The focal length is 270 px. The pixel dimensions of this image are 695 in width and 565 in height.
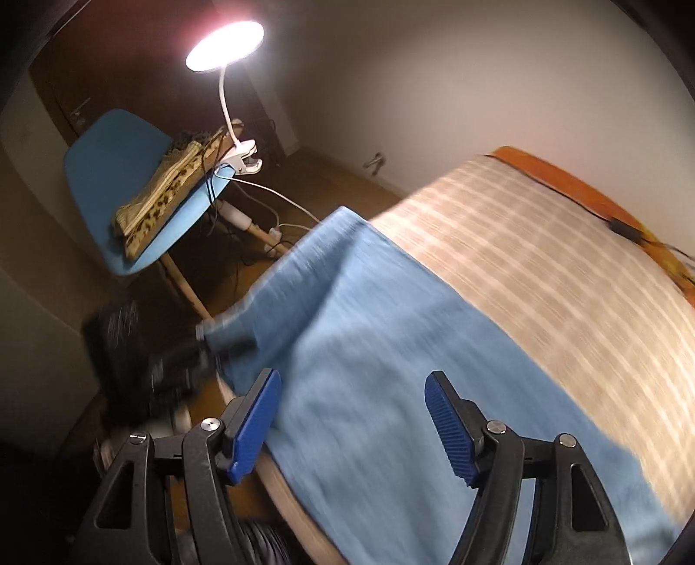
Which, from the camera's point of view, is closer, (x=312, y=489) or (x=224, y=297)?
(x=312, y=489)

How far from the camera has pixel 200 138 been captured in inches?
18.44

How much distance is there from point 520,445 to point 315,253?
0.269 metres

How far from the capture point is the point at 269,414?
0.098 meters

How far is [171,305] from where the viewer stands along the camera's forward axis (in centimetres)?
92.8

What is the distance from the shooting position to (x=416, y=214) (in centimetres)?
33.8

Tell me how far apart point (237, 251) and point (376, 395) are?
2.978 ft

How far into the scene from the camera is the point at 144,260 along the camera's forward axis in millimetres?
407

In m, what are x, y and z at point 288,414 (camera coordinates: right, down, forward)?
(-0.053, 0.101, 0.225)

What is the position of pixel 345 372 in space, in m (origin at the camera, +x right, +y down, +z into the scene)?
(-0.001, 0.061, 0.231)

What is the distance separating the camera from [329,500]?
177 millimetres

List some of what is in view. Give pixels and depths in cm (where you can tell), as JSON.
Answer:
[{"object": "pants", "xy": [391, 348], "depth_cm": 23.2}, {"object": "white clip lamp", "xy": [226, 48]}, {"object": "blue chair", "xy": [113, 174]}]

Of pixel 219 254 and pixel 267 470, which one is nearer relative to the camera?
pixel 267 470

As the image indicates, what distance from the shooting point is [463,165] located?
37.9cm

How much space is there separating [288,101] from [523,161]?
1.158 metres

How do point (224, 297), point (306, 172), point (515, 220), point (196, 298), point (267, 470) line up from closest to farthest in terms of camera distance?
point (267, 470) → point (515, 220) → point (196, 298) → point (224, 297) → point (306, 172)

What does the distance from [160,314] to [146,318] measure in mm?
98

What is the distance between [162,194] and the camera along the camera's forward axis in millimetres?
401
